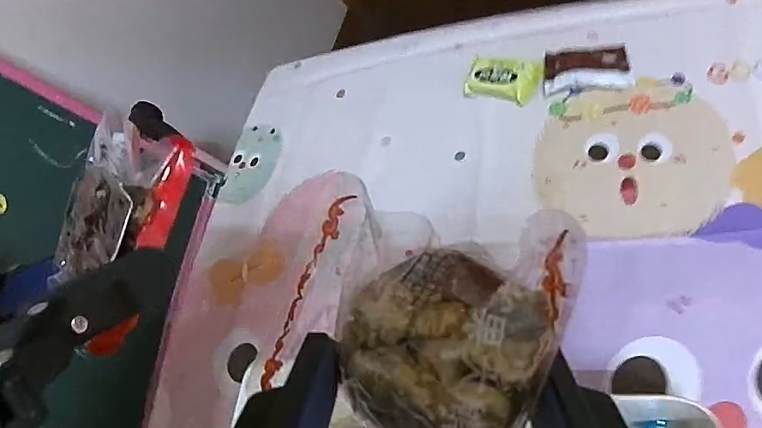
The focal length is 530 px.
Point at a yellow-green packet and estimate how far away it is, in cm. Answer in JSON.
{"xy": [498, 76], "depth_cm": 49.3}
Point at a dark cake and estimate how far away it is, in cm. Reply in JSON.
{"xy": [98, 211], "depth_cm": 15.3}
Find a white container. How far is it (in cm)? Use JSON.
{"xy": [685, 413], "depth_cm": 25.4}
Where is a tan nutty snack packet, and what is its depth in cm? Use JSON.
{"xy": [441, 348], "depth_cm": 10.2}
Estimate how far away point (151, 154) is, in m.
0.158
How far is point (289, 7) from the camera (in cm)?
153.2
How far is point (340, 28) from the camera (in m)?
1.782
